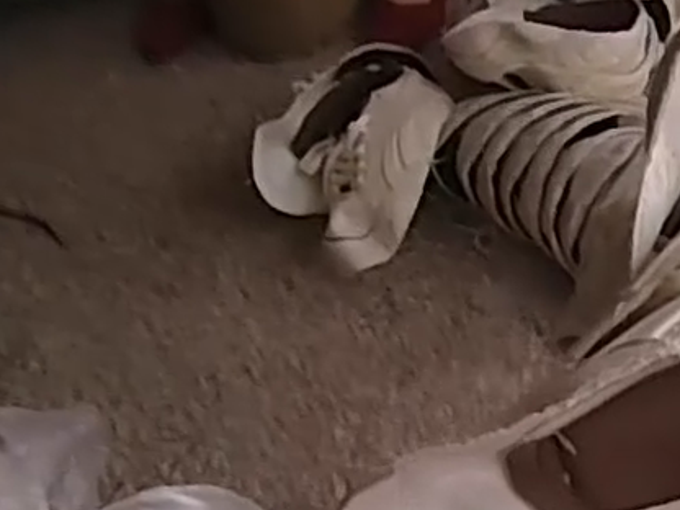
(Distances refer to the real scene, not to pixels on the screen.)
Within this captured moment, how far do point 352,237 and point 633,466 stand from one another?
0.740 m

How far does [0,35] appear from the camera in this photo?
5.082ft

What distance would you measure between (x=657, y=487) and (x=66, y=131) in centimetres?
112.7

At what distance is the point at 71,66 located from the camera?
4.835 feet

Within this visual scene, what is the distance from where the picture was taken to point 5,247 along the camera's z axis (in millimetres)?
1241

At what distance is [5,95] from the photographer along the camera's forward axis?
1.452m

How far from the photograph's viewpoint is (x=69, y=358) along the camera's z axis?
1.111 meters

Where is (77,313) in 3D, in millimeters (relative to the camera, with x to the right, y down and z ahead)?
(-266, 63, 1153)

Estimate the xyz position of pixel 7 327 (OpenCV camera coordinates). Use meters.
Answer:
(-0.331, 0.077, 1.141)

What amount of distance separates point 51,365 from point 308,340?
10.00 inches

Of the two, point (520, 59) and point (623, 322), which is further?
point (520, 59)

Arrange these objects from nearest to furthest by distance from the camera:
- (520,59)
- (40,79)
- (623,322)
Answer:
(623,322) < (520,59) < (40,79)

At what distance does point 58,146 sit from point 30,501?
0.588m

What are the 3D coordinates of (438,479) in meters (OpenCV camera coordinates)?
(0.033, 0.076, 0.353)

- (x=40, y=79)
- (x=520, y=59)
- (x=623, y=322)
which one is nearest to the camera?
(x=623, y=322)

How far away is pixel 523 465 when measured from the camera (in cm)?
35.2

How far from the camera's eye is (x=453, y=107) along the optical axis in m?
1.130

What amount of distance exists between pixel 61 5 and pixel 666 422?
1.363m

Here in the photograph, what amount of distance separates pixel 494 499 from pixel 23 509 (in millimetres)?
607

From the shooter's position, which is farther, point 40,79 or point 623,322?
point 40,79

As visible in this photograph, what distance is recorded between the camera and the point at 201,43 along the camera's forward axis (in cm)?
141.8

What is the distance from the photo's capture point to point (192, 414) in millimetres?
1049
